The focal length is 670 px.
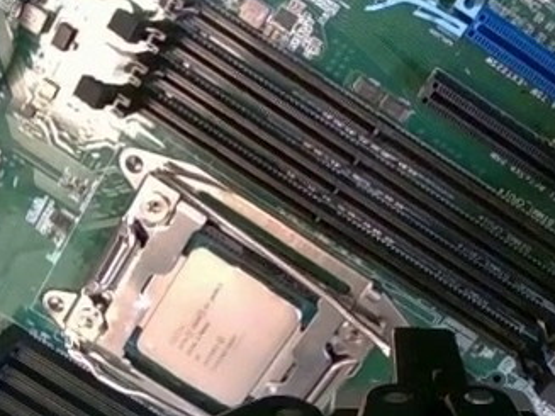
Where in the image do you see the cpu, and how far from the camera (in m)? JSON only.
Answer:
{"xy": [218, 321], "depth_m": 0.204}

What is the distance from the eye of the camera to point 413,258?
0.19 metres

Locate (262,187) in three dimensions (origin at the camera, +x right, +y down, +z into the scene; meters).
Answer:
(-0.004, -0.006, 0.190)

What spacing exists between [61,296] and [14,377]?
0.03 metres

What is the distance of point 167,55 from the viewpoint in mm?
187

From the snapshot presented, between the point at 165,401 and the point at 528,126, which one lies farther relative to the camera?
the point at 165,401

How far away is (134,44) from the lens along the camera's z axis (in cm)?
18.1

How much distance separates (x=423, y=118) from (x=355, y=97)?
0.76 inches

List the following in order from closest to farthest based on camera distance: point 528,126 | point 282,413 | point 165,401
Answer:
point 282,413 < point 528,126 < point 165,401

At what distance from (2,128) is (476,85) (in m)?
0.14

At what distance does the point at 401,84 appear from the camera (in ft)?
0.58

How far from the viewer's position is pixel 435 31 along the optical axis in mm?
170

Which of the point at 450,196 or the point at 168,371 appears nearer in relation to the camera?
the point at 450,196

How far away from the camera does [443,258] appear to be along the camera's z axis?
186mm

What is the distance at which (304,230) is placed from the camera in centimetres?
19.5

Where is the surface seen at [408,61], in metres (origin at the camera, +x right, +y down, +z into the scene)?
(0.035, -0.039, 0.174)

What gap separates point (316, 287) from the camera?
19.7cm

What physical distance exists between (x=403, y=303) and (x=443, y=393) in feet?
0.26
